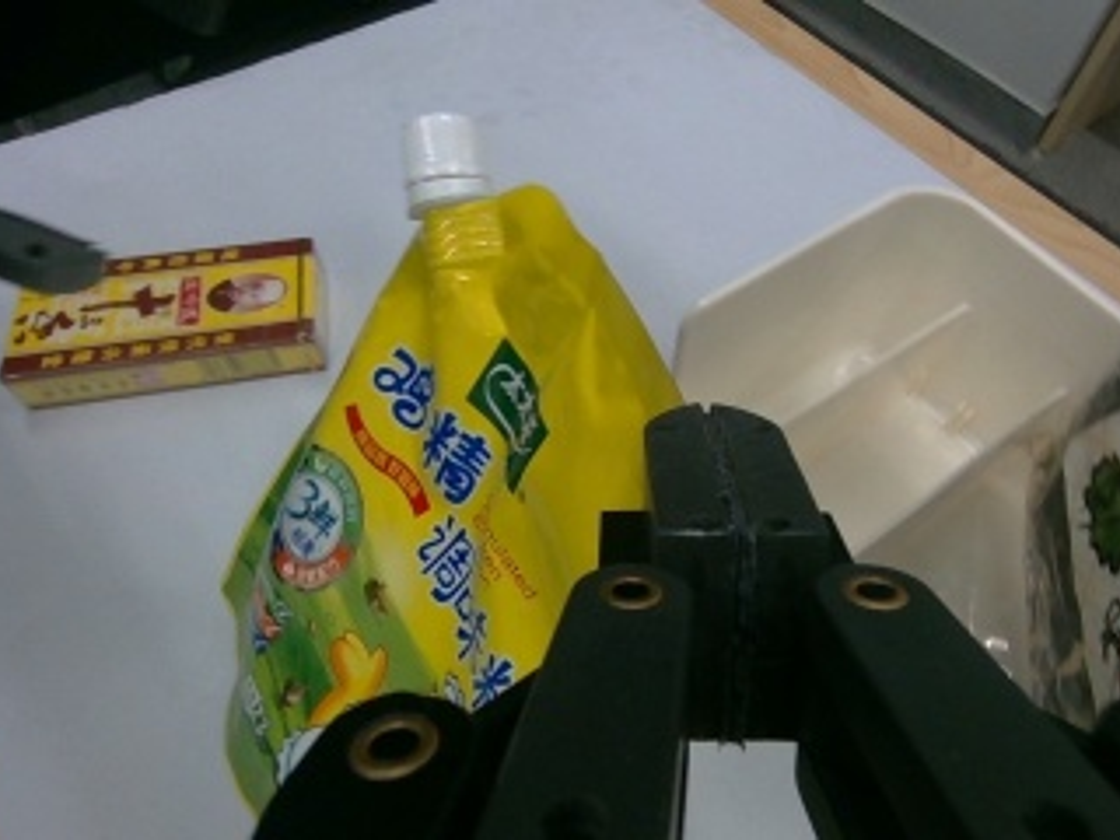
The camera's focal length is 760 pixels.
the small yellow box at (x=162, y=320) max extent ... 124mm
